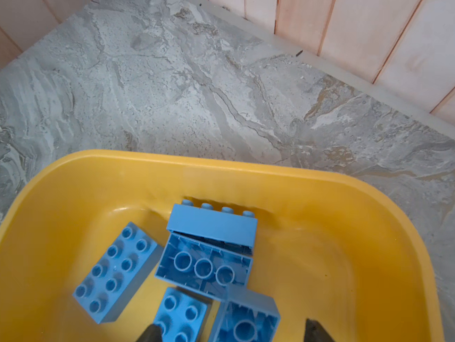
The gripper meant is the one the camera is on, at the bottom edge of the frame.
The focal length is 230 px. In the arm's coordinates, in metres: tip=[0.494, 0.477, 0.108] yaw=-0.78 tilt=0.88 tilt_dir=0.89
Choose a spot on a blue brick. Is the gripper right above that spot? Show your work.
Blue brick: pixel (200, 267)
Spot straight below the gripper: (235, 329)
Error right in the image ≈ -0.027 m
Error up in the image ≈ 0.035 m
Image right, in the arm's axes = (cos(yaw), sin(yaw)) = (cos(-0.78), sin(-0.78)) = (0.711, -0.703)
Image up, in the arm's axes = (-sin(yaw), cos(yaw)) = (0.703, 0.711)
Move = error right * image right + error up * image up = -0.027 * (0.711, -0.703) + 0.035 * (0.703, 0.711) = (0.005, 0.044) m
Target = tip + move = (0.494, 0.477) + (0.005, 0.044) = (0.499, 0.521) m
Length of the move = sqrt(0.005^2 + 0.044^2) = 0.044 m
Lined up (within 0.02 m)? 0.044 >= 0.02, so no
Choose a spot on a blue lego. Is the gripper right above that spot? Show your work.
Blue lego: pixel (124, 267)
Spot straight below the gripper: (235, 329)
Error right in the image ≈ -0.082 m
Error up in the image ≈ 0.036 m
Image right, in the arm's axes = (cos(yaw), sin(yaw)) = (cos(-0.78), sin(-0.78)) = (0.711, -0.703)
Image up, in the arm's axes = (-sin(yaw), cos(yaw)) = (0.703, 0.711)
Move = error right * image right + error up * image up = -0.082 * (0.711, -0.703) + 0.036 * (0.703, 0.711) = (-0.033, 0.083) m
Target = tip + move = (0.494, 0.477) + (-0.033, 0.083) = (0.461, 0.560) m
Length of the move = sqrt((-0.033)^2 + 0.083^2) = 0.089 m
Lined up (within 0.02 m)? 0.089 >= 0.02, so no
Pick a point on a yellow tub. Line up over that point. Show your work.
Yellow tub: pixel (341, 264)
Spot straight below the gripper: (235, 329)
Error right in the image ≈ 0.077 m
Error up in the image ≈ 0.038 m
Image right, in the arm's axes = (cos(yaw), sin(yaw)) = (cos(-0.78), sin(-0.78)) = (0.711, -0.703)
Image up, in the arm's axes = (-sin(yaw), cos(yaw)) = (0.703, 0.711)
Move = error right * image right + error up * image up = 0.077 * (0.711, -0.703) + 0.038 * (0.703, 0.711) = (0.081, -0.027) m
Target = tip + move = (0.494, 0.477) + (0.081, -0.027) = (0.575, 0.450) m
Length of the move = sqrt(0.081^2 + (-0.027)^2) = 0.085 m
Already lined up (within 0.02 m)? 0.085 >= 0.02, so no
